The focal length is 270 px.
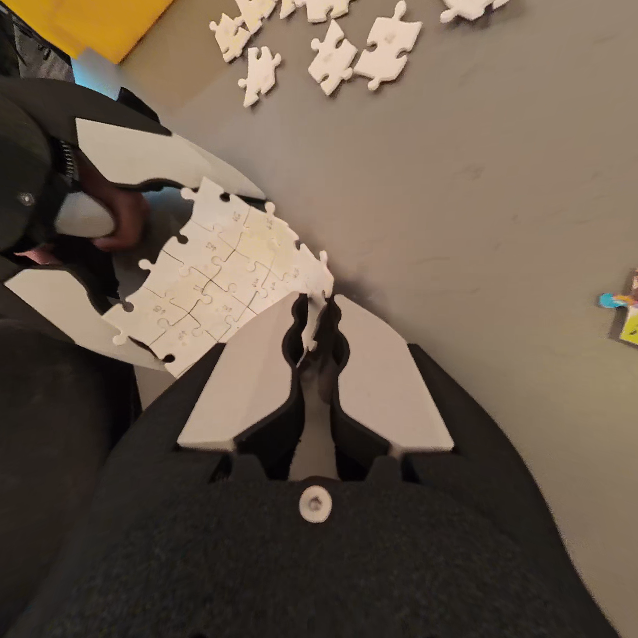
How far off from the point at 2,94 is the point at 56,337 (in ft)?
0.365

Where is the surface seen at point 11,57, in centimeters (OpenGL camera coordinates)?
(-263.3, 224.0, -229.2)

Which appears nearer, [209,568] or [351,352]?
[209,568]

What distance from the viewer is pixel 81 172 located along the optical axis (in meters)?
0.154

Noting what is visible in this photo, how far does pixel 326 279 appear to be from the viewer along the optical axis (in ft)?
0.428

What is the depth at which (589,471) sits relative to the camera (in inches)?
3.78

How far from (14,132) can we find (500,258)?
0.720 ft

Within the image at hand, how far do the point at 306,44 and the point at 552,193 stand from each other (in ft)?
0.550

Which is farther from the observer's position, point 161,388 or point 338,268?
point 161,388

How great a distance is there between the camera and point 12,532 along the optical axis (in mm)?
150

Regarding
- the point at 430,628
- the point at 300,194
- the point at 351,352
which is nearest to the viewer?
the point at 430,628

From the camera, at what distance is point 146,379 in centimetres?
22.0

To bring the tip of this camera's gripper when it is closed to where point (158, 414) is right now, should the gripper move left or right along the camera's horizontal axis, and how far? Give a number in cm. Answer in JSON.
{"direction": "left", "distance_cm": 4.1}

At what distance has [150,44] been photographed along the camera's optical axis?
0.816 ft

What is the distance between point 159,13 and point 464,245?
0.339 m

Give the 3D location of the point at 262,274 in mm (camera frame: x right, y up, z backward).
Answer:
(-33, 26, -154)

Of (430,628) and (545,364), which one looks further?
(545,364)

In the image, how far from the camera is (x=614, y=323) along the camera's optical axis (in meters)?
0.095

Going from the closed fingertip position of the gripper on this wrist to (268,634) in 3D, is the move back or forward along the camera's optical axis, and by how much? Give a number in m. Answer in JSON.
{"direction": "back", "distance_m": 0.107}

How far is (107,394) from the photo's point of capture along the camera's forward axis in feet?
0.696

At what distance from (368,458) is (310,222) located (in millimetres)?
129

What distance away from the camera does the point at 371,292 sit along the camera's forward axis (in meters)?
0.138

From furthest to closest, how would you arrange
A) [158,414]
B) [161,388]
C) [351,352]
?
[161,388], [351,352], [158,414]

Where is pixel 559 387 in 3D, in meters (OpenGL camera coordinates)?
(0.091, -0.026, -0.101)

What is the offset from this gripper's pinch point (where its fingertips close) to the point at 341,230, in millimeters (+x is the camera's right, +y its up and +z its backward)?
(13, 38, -5)

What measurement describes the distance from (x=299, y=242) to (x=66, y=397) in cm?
20.6

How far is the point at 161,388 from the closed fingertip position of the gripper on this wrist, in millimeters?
154
